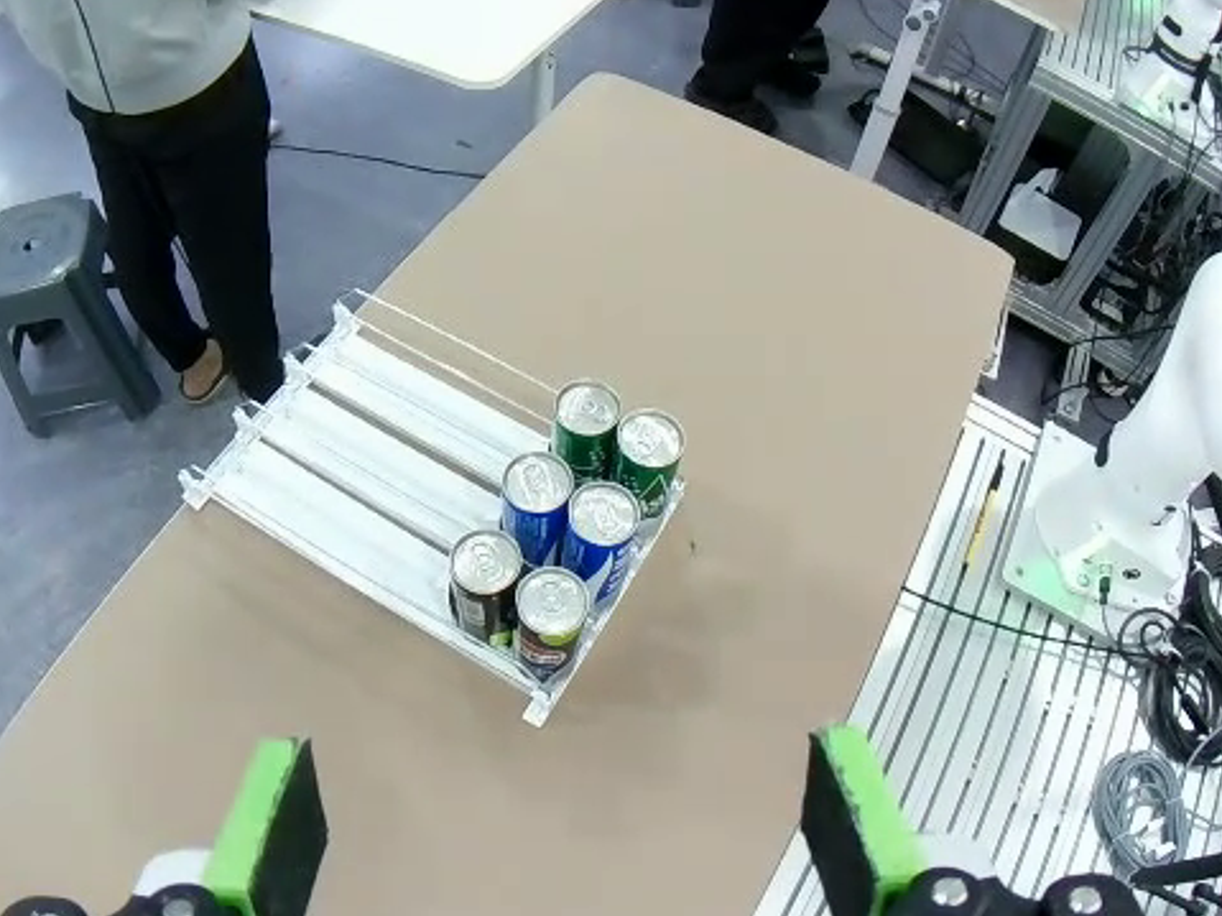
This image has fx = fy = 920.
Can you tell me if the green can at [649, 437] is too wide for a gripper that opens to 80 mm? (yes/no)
no
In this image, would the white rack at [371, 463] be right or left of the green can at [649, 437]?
left
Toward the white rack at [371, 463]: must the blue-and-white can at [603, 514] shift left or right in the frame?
left
